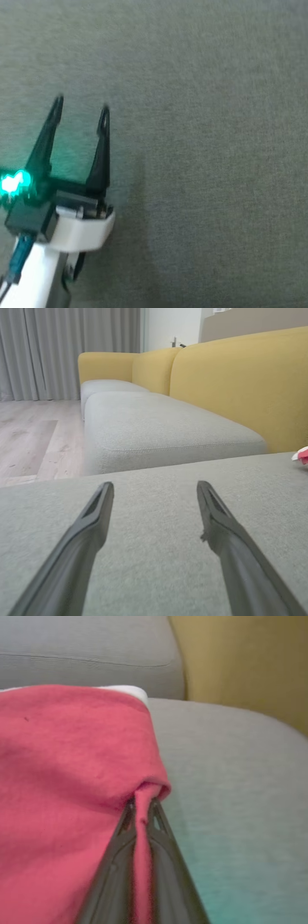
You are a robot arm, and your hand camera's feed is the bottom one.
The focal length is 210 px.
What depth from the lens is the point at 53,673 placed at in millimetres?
348

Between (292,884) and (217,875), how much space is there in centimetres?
5.1

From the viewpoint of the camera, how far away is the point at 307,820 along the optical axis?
0.554 ft

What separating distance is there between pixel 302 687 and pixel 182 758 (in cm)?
29.0

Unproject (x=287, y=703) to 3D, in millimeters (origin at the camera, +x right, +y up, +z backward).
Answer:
(221, 110, -371)

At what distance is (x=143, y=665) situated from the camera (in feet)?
1.275

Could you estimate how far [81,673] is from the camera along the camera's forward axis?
35.7cm

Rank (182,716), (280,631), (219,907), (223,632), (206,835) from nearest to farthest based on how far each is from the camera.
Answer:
(219,907) → (206,835) → (182,716) → (280,631) → (223,632)

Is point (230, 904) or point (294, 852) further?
point (294, 852)

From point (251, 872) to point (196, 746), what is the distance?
0.116 meters

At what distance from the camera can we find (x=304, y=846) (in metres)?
0.151

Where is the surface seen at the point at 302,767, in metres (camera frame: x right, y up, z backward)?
(0.147, 0.002, -0.218)

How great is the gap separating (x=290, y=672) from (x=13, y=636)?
44.7 cm

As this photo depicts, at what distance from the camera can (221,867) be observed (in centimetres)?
12.7

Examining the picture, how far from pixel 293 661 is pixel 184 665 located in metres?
0.209

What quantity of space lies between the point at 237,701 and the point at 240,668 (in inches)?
2.02

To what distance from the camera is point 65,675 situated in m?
0.352

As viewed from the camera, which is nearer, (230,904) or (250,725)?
(230,904)

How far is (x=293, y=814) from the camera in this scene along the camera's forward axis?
170 mm

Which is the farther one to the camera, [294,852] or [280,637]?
[280,637]

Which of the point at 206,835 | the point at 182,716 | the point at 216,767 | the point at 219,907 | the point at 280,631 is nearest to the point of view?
the point at 219,907

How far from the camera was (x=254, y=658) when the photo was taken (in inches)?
12.98

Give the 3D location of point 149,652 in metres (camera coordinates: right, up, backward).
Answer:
(-0.010, 0.219, -0.409)
